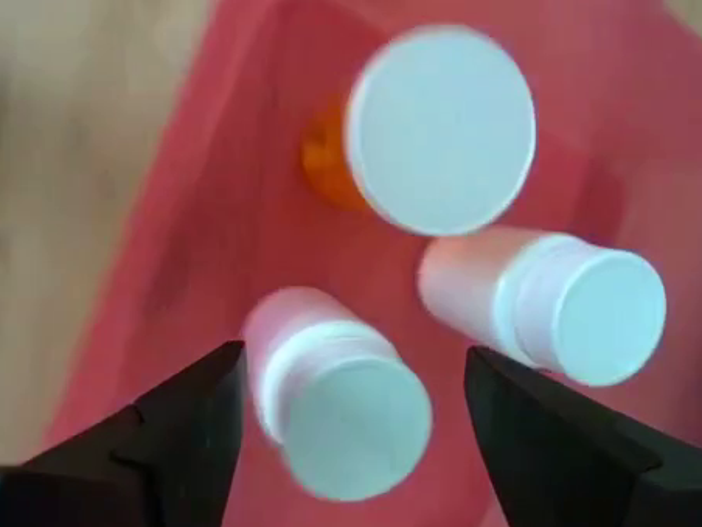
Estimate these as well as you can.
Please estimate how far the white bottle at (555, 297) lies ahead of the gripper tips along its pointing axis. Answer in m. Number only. 0.02
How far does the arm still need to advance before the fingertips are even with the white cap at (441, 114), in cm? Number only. 2
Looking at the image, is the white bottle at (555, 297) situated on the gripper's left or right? right
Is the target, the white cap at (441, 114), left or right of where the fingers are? right
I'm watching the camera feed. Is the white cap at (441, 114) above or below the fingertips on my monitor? above
